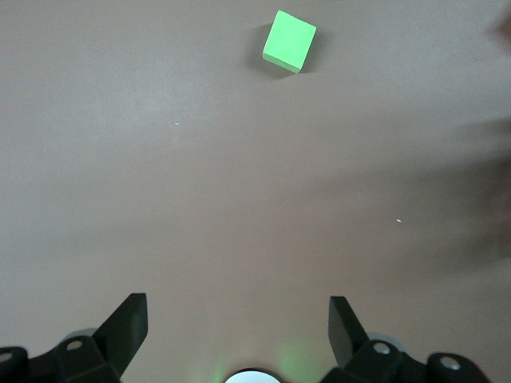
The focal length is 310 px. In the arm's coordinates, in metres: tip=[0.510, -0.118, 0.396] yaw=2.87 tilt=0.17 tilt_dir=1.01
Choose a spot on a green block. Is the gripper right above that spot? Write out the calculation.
Green block: pixel (290, 39)
Going straight down, the gripper lands at: (262, 173)
Error right in the picture ≈ 0.043 m
Error up in the picture ≈ 0.206 m
Picture right, in the arm's axes = (cos(yaw), sin(yaw)) = (cos(2.87), sin(2.87)) = (-0.963, 0.268)
Picture up, in the arm's axes = (-sin(yaw), cos(yaw)) = (-0.268, -0.963)
Move = error right · picture right + error up · picture up = 0.043 · (-0.963, 0.268) + 0.206 · (-0.268, -0.963) = (-0.097, -0.187) m
New position = tip + move = (0.510, -0.118) + (-0.097, -0.187) = (0.413, -0.305) m
Distance to move = √((-0.097)² + (-0.187)²) = 0.211 m
Lined up (within 0.02 m)? 0.211 ≥ 0.02, so no
